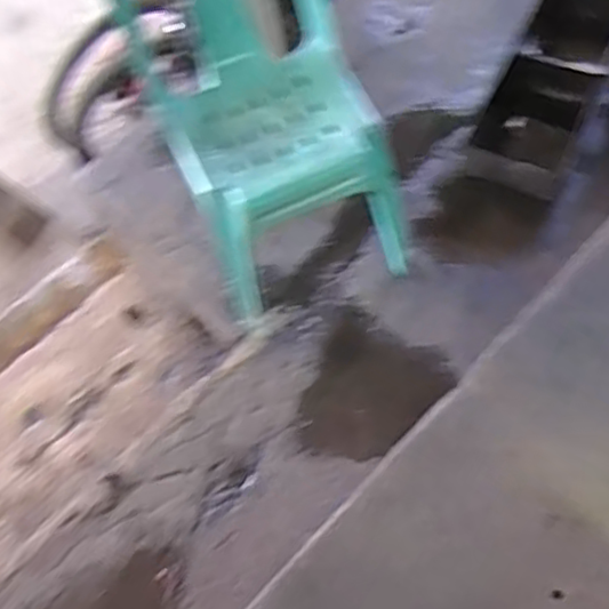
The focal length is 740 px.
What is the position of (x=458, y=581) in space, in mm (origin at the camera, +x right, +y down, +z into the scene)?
(274, 492, 1267)

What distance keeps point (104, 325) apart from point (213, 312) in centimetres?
54.7

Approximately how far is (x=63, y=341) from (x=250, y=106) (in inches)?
45.05

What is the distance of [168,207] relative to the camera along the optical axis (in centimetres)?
210.0

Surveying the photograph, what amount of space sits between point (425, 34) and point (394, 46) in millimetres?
135

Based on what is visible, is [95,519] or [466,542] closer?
[466,542]

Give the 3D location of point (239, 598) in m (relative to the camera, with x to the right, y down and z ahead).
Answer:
(-0.137, 0.627, 1.567)

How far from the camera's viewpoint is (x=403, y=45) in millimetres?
2144

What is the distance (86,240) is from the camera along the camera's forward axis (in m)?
2.78

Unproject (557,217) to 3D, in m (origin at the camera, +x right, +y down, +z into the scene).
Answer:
(0.652, -0.224, 1.857)

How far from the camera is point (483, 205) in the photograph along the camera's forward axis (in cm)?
197.8

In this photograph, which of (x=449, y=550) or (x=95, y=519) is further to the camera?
(x=95, y=519)

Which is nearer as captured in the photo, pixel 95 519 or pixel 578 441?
pixel 578 441

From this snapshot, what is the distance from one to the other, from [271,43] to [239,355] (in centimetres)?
72.3

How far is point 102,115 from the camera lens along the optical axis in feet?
8.46

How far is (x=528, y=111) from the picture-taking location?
1.99 meters

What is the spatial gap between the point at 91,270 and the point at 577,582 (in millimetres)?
2000

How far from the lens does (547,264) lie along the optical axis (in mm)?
1793

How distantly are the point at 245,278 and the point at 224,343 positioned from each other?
42.4 cm

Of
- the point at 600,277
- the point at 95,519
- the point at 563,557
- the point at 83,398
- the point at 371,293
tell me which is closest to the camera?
the point at 563,557

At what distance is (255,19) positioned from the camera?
1.66m

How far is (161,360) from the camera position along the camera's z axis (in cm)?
208.2

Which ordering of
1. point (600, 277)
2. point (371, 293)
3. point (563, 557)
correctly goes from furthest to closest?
1. point (371, 293)
2. point (600, 277)
3. point (563, 557)
